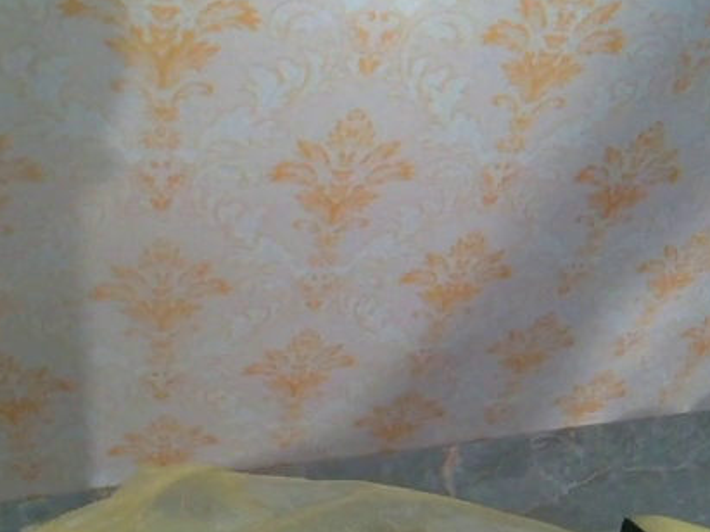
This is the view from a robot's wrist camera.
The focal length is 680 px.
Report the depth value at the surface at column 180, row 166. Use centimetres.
25.7
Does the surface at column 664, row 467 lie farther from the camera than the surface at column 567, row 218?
Yes
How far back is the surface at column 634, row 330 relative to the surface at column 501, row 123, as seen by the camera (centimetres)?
14.0
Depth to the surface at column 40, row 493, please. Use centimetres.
37.8
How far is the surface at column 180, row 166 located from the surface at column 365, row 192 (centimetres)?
7.7
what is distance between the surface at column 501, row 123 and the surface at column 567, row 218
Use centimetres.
7.6
